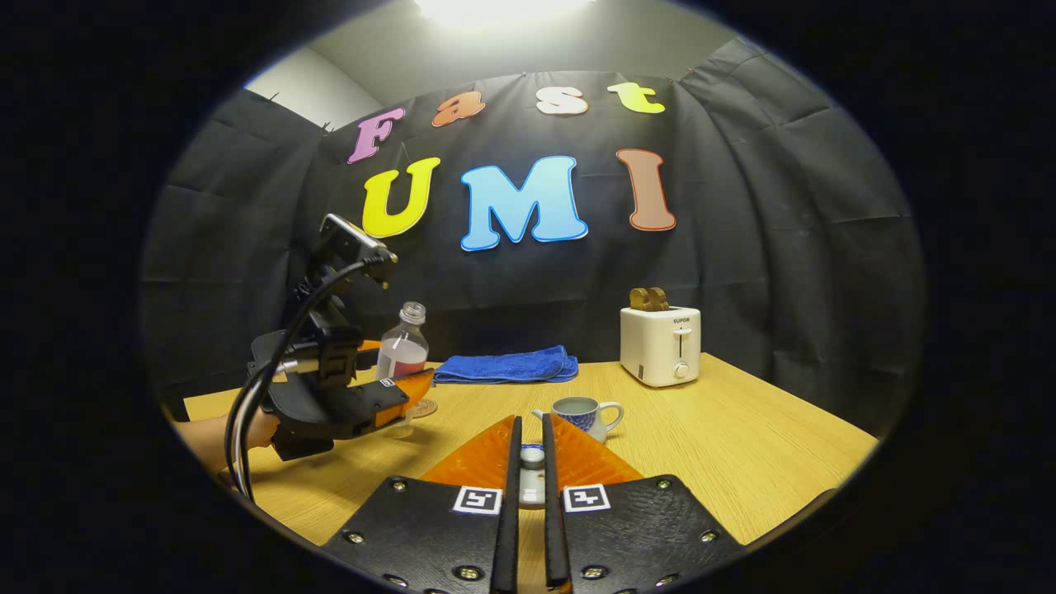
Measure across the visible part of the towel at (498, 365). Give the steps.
Real size ≈ 33.2 cm
Endpoints: (438, 368), (577, 363)
Size in pixels = √((577 - 438)² + (368 - 363)²) = 139 px
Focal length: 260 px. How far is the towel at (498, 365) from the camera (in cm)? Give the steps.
Distance from the camera = focal length × real size / size in pixels = 260 × 33.2 / 139 = 62.1 cm
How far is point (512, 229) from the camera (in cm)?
68.7
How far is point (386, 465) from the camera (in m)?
0.230
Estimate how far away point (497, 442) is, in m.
0.110
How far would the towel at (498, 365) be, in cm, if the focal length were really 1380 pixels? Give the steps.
Distance from the camera = focal length × real size / size in pixels = 1380 × 33.2 / 139 = 329.6 cm
